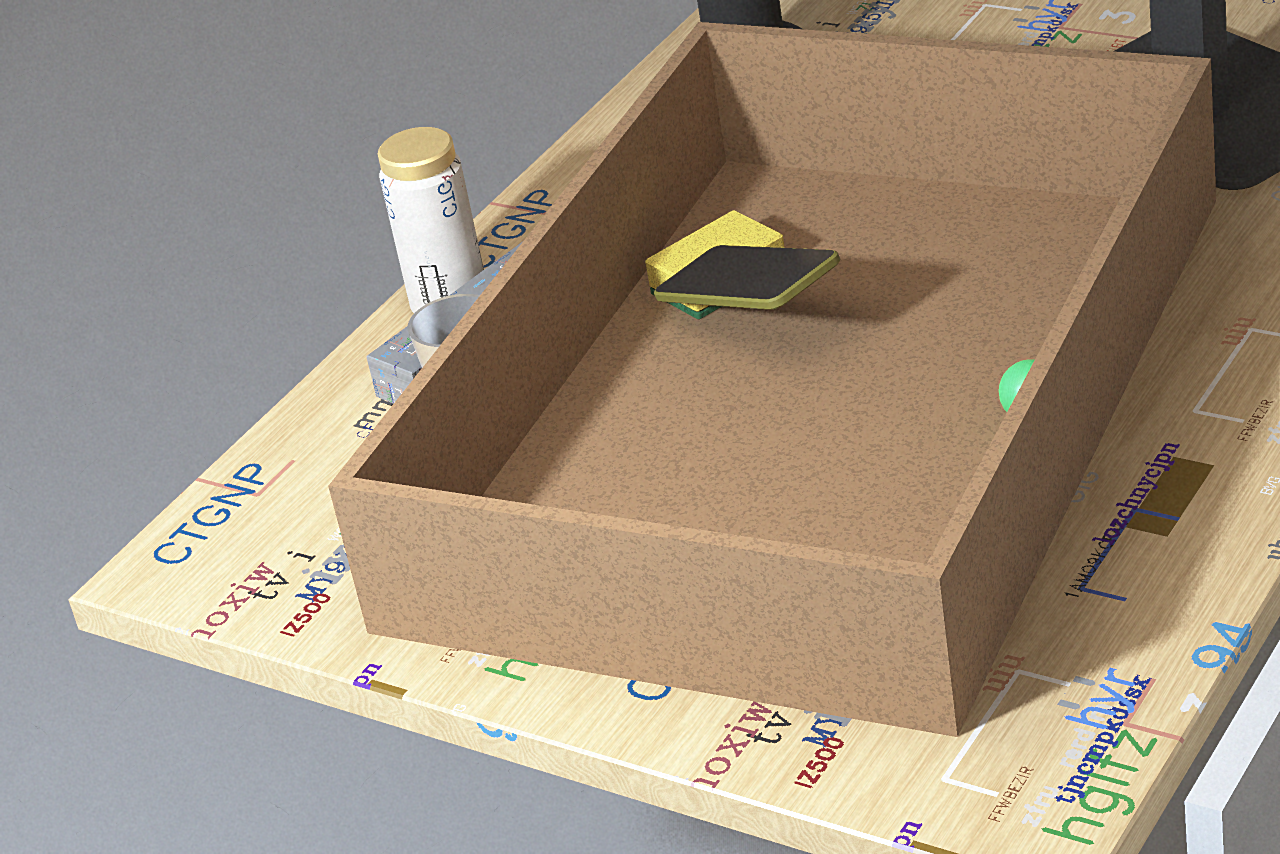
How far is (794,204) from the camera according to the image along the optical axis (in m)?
2.174

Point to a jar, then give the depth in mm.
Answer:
(429, 213), 2056 mm

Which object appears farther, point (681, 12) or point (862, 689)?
point (681, 12)

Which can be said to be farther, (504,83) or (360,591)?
(504,83)

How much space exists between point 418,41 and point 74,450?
1.049 m

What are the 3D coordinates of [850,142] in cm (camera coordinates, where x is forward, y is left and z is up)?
(218.3, -16.2, 21.9)

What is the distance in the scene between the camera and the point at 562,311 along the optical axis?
2007 millimetres

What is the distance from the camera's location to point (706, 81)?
7.176 feet

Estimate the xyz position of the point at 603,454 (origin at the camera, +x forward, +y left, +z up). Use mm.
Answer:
(1946, 25, -19)

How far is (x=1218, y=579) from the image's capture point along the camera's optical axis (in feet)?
5.735

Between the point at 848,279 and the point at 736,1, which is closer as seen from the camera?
the point at 848,279

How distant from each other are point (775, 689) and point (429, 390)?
0.314 m

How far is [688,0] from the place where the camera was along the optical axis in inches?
168.81

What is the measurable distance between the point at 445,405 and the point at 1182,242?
54.8 cm

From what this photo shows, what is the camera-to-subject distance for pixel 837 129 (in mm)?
2180

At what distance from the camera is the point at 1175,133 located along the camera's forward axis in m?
1.960

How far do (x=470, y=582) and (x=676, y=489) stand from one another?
0.199m

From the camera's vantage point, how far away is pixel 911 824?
1615 millimetres
